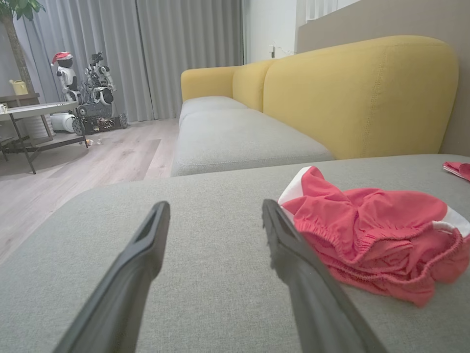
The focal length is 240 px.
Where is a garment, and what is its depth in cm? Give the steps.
Position in the image: (371, 231)
Edges: (360, 288), (386, 190)
Apparent size = sqrt((386 - 360)^2 + (288 - 190)^2) = 101 px
True size ≈ 11.6 cm
Distance = focal length * true size / apparent size = 240 * 11.6 / 101 = 27.6 cm
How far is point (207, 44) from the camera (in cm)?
346.4
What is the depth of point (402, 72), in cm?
65.7
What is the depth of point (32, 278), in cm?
31.4
